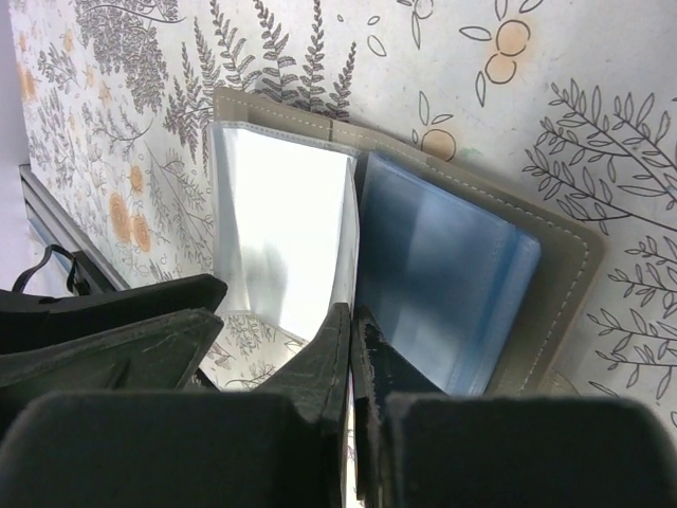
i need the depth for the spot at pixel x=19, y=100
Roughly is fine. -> The camera is 54 cm from the spot at pixel x=19, y=100.
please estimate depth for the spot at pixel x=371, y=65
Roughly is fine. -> Close to 16 cm.
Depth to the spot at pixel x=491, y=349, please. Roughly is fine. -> 14 cm, roughly.
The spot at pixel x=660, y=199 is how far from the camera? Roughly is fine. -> The depth is 10 cm.
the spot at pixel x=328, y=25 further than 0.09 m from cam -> yes
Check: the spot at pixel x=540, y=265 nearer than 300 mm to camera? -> yes
